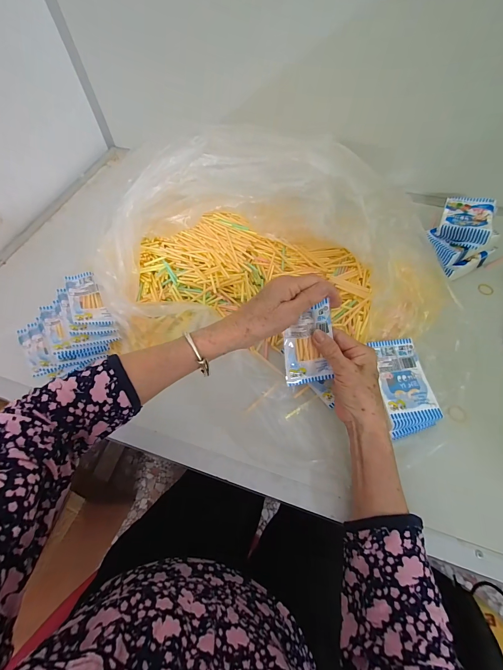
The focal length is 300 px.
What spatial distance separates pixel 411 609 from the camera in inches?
10.08

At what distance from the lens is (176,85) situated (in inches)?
29.10

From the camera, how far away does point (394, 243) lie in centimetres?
37.0

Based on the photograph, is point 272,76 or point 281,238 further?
point 272,76

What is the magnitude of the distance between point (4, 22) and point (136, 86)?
0.27 m

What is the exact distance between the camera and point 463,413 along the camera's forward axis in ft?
1.26

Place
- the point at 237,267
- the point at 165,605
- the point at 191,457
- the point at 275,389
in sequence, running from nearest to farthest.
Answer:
the point at 165,605
the point at 191,457
the point at 275,389
the point at 237,267

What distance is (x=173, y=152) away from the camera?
1.320ft

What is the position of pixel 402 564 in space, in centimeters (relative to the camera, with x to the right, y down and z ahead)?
(13.7, 20.8, 27.1)

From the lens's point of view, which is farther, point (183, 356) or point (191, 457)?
point (191, 457)

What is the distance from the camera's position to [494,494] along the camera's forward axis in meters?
0.35

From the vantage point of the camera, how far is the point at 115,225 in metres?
0.43

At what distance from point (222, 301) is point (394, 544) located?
357 mm

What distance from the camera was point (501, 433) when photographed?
0.39 m

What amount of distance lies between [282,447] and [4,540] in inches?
10.39

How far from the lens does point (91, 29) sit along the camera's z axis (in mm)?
594

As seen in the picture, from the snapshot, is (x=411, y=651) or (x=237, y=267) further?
(x=237, y=267)

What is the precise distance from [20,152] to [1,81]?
10.2cm

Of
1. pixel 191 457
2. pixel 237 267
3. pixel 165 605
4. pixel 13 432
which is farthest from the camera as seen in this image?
pixel 237 267

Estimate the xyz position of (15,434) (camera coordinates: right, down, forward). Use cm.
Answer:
(-18.9, 8.0, 23.9)

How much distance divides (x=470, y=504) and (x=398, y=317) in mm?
235

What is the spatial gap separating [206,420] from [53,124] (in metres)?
0.64

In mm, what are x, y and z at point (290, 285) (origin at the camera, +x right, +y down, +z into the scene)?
(41, -53, 317)
